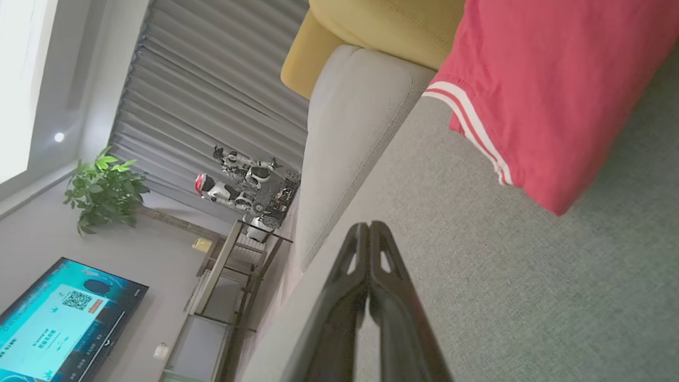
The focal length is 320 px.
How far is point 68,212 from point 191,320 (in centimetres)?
172.6

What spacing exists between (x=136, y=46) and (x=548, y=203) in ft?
13.85

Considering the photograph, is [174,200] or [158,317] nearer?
[158,317]

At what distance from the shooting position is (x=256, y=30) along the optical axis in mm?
3491

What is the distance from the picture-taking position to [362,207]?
42.4 centimetres

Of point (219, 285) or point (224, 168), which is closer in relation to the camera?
point (219, 285)

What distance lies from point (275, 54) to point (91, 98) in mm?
2024

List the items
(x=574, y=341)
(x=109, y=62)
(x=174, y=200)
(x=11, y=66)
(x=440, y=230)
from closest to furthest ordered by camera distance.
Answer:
(x=574, y=341) → (x=440, y=230) → (x=11, y=66) → (x=109, y=62) → (x=174, y=200)

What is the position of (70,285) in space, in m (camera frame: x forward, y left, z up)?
(2.606, 2.115, -0.743)

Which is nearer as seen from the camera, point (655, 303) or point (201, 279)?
point (655, 303)

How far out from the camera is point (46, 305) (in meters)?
2.39

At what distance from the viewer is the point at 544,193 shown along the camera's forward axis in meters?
0.14

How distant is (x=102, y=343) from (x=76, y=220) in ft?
4.45

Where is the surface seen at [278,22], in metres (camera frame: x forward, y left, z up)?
(3.473, 0.625, 1.750)

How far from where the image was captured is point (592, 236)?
0.14 m

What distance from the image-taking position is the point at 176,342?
2.36 metres

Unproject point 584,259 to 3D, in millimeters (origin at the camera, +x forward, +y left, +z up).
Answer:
(144, -118, -33)

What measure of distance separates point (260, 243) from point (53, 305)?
1.88 m

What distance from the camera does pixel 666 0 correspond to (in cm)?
11.1

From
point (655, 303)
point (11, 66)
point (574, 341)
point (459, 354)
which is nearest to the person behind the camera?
point (655, 303)

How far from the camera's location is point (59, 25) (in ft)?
9.23

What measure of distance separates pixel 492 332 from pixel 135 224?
3.90m

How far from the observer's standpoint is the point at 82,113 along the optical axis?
3.68 m
